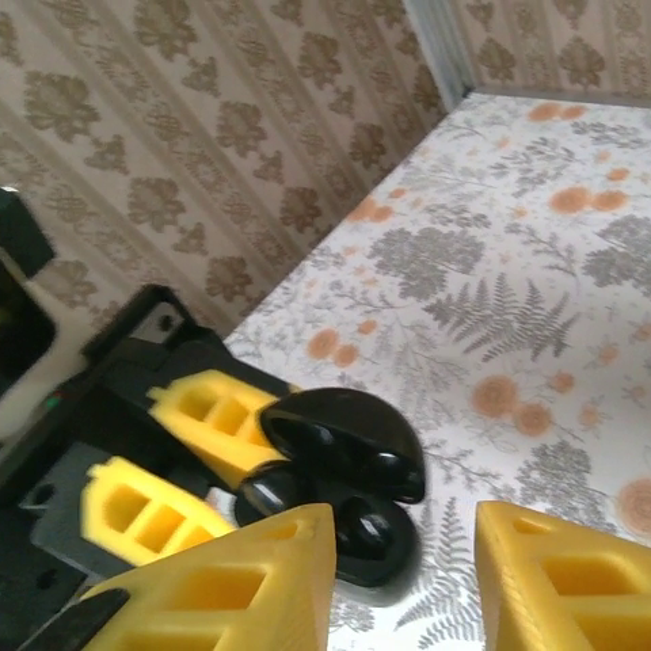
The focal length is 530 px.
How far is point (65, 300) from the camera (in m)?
0.61
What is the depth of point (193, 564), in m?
0.07
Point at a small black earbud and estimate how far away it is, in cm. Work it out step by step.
Pixel: (365, 536)
Endpoints: (364, 501), (364, 559)
Size in pixels = 559 − 501 = 58 px
True size ≈ 1.2 cm
Distance from the camera = focal length × true size / size in pixels = 530 × 1.2 / 58 = 11.0 cm
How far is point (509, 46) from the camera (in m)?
0.73
